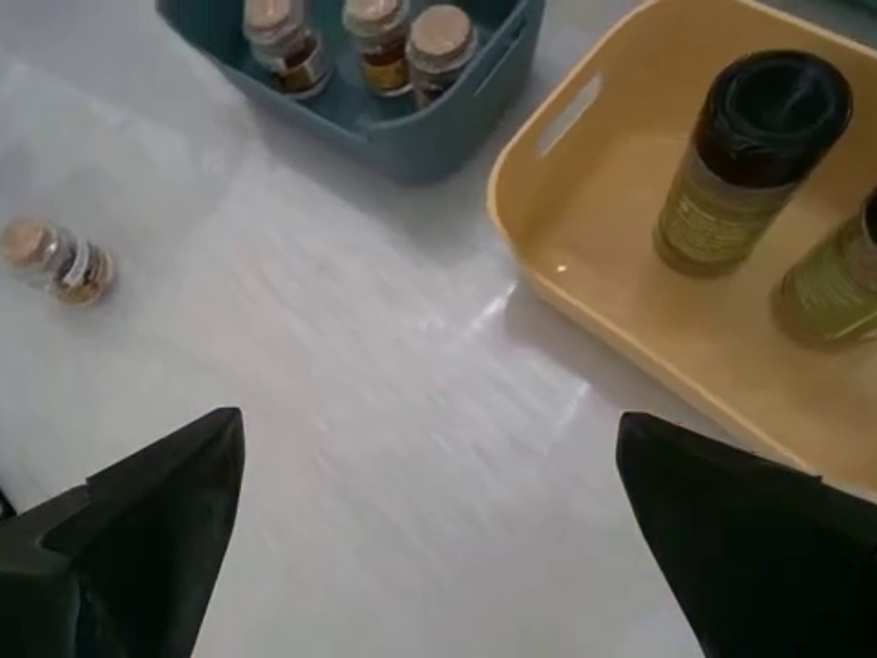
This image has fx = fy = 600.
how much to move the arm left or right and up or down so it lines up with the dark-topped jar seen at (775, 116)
0.123 metres right; 0.054 metres up.
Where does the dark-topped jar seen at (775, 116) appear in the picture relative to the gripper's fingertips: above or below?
Above.
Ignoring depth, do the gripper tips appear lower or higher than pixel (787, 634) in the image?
Higher.
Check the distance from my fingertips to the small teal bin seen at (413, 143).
Approx. 0.209 metres.
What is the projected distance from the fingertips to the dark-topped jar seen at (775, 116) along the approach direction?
Approx. 0.113 metres.
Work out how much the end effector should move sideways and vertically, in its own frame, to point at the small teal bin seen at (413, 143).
0.008 metres right; 0.040 metres up.
